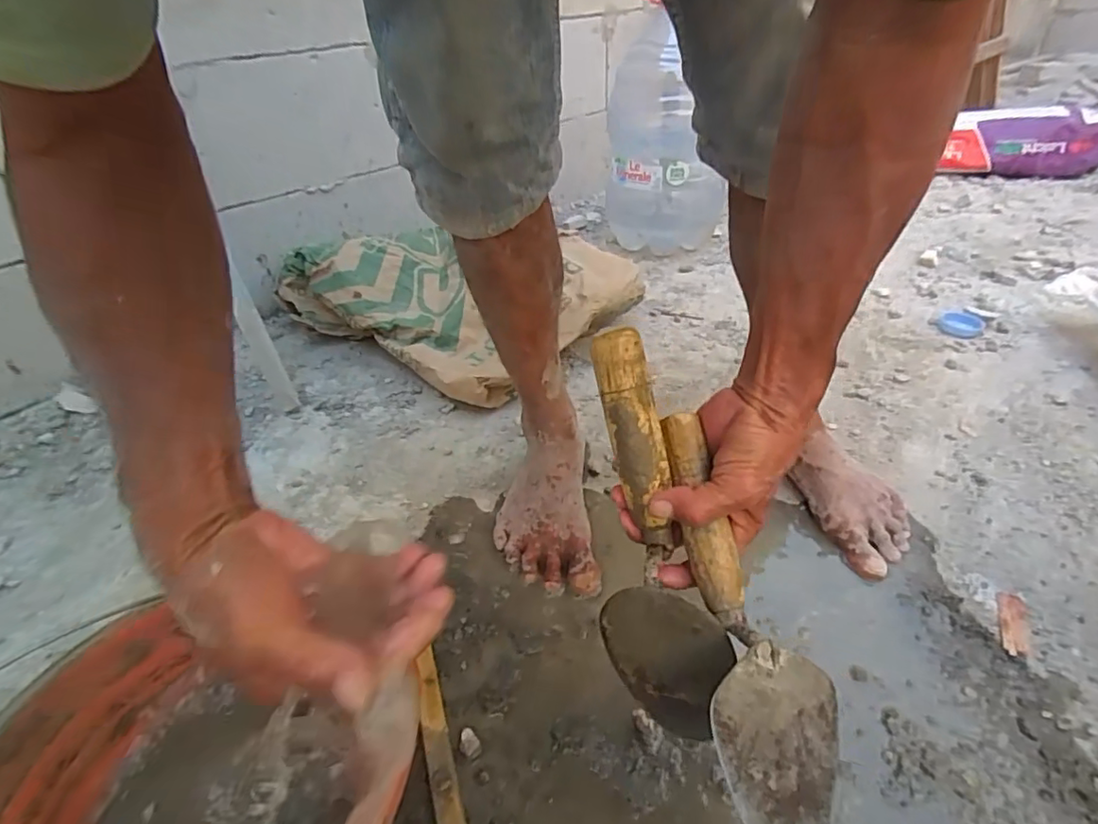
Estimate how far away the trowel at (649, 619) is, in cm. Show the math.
Edge pixels: (590, 348), (707, 741)
Physical size ≈ 26.6 cm
Apparent size = √((707 − 590)² + (741 − 348)²) = 410 px
Focal length ≈ 570 px
Depth = focal length × physical size ÷ apparent size = 570 × 26.6 ÷ 410 = 37.0 cm
